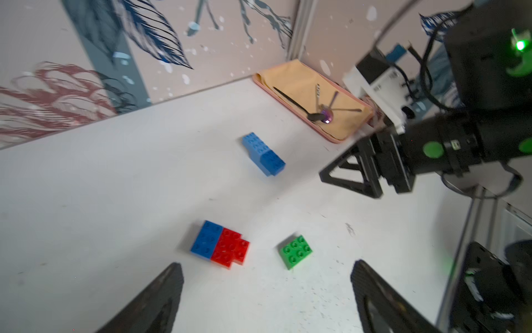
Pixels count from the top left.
- the blue brick near (x=206, y=242) horizontal side vs hand: left
- tool tip to the blue brick near (x=206, y=242) along axis: 14.2 cm
